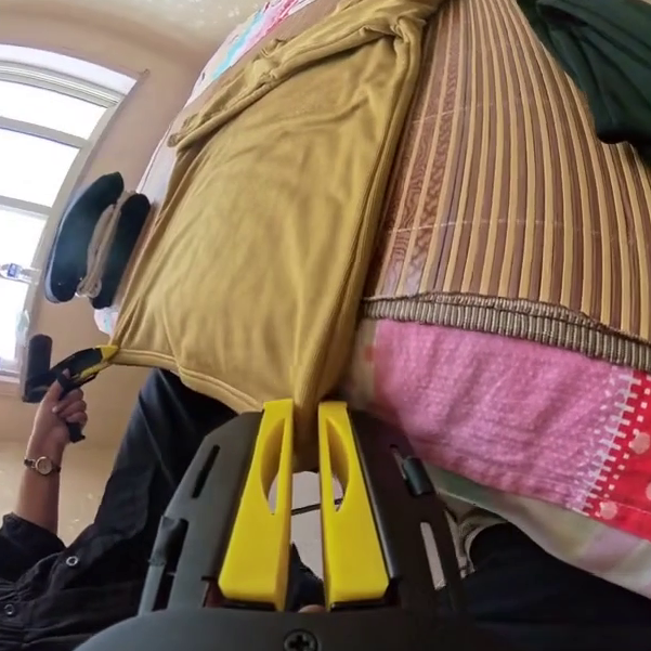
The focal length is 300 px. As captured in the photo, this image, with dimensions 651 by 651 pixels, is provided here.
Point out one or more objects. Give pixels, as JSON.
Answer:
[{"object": "bamboo mat", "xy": [539, 206]}]

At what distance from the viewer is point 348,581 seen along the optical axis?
49mm

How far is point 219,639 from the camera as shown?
30mm

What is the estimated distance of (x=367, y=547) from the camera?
5.7 centimetres

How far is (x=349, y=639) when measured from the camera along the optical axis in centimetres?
3.2

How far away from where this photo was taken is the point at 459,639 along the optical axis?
3.1 cm

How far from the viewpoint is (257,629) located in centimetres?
3.3

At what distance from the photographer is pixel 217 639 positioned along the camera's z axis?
3.0 cm
